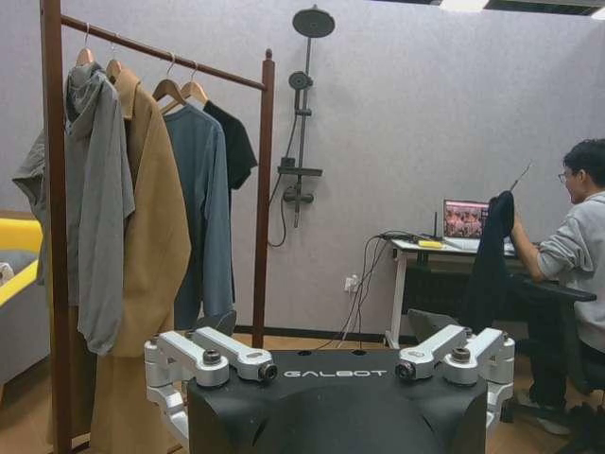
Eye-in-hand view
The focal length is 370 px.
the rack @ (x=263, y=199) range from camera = 59.0 inches
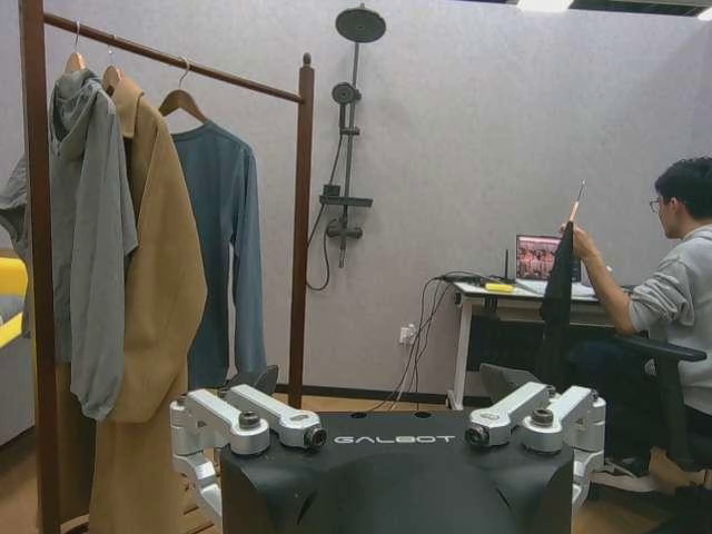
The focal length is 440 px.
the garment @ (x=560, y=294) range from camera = 52.8 inches
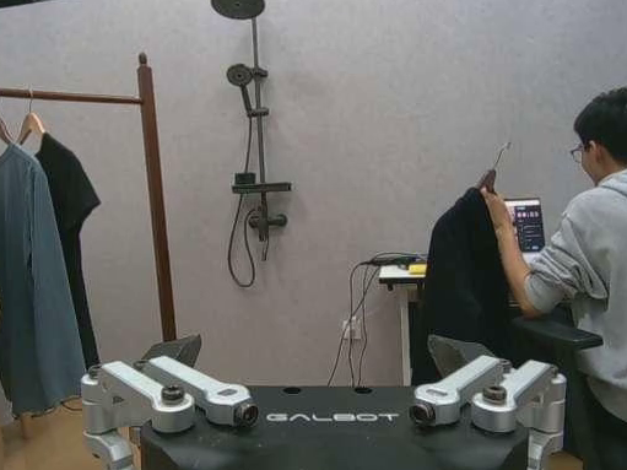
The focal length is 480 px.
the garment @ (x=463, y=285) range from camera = 48.3 inches
